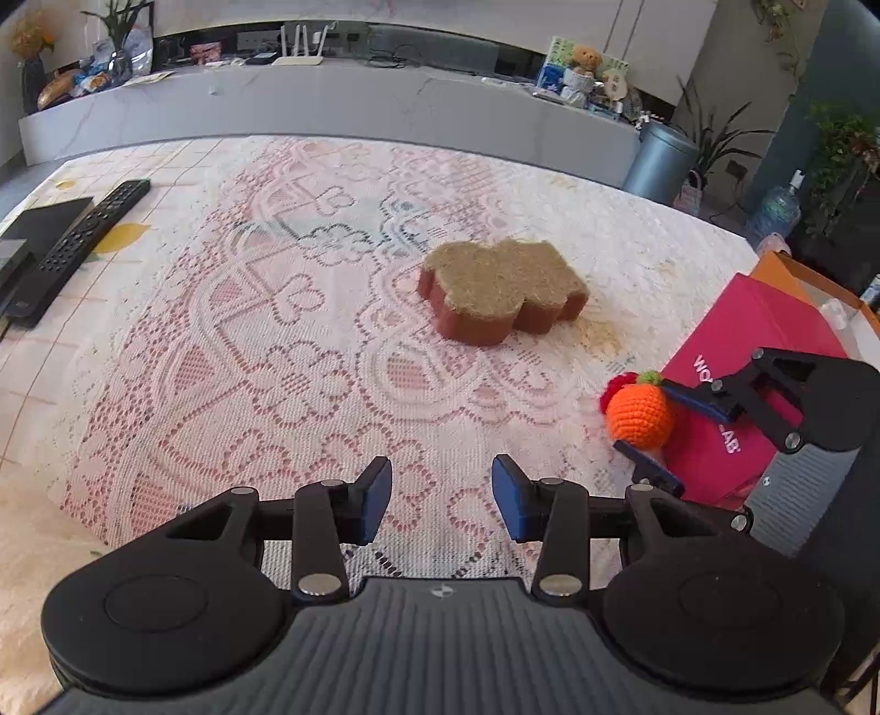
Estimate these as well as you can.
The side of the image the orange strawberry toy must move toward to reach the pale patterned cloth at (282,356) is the left.
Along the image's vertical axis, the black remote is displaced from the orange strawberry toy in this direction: up.
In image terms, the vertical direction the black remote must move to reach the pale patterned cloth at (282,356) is down.
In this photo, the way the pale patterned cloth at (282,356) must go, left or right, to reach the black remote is left.
